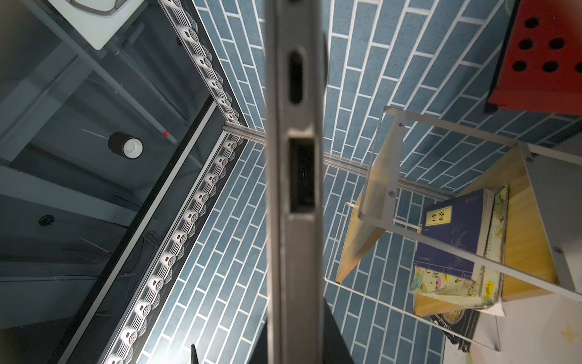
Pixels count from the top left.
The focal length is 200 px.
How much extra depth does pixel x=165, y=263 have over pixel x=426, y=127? It's 250 mm farther away.
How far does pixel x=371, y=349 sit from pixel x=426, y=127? 617 mm
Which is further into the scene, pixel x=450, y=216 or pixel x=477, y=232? Pixel x=450, y=216 is further.
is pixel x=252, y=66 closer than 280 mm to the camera nope
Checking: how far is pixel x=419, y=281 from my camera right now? 425 mm.
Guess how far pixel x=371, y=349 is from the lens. Somewhere near 617 mm.
